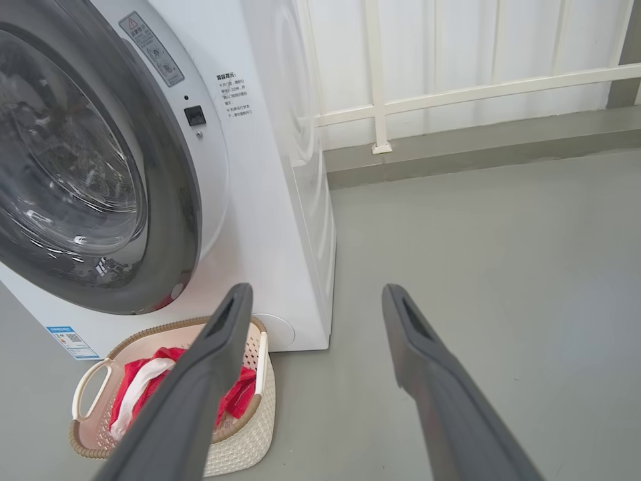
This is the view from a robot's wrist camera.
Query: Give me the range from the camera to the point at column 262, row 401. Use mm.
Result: Around 453 millimetres
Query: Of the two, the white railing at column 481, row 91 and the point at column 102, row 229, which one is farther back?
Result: The white railing at column 481, row 91
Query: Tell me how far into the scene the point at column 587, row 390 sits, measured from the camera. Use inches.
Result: Around 20.2 inches
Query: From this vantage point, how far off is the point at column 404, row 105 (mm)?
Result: Around 1290 millimetres
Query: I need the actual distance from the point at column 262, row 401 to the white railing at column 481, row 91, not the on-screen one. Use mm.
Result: Around 1300 millimetres
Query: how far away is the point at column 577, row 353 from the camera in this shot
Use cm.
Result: Around 57.2 centimetres
